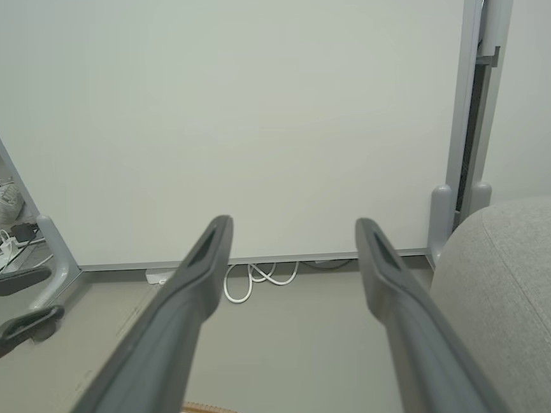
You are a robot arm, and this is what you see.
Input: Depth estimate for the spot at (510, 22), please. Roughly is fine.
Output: Around 48 cm
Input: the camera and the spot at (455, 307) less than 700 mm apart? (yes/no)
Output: Yes
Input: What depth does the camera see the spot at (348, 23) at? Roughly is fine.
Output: Around 52 cm
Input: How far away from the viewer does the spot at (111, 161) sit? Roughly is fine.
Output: Around 70 cm
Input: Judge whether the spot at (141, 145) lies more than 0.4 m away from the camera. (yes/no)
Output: Yes
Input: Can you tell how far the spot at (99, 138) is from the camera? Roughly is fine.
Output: Around 68 cm
